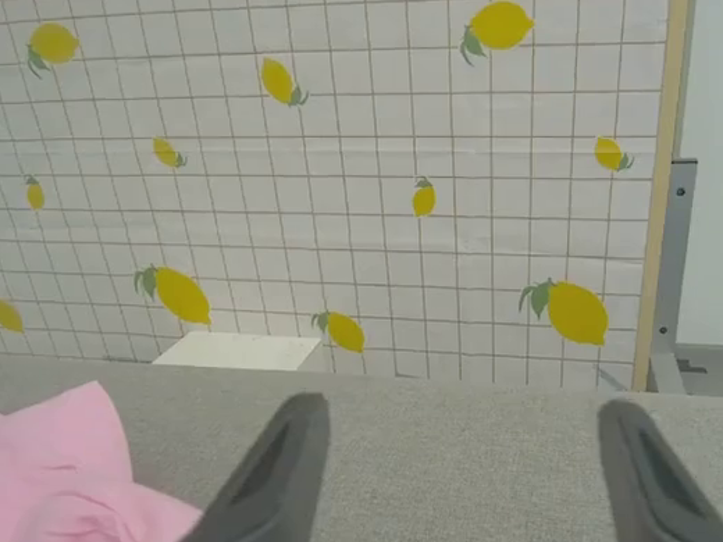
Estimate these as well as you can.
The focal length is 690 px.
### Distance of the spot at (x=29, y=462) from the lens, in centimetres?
~29.6 centimetres.

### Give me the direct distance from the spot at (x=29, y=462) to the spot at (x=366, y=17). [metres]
~0.687 metres.

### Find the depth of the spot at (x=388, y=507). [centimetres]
~31.3 centimetres.

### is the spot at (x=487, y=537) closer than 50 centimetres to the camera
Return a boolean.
True

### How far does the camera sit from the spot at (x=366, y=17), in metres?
~0.851 metres.

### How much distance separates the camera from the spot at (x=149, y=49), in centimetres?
~94.8 centimetres.

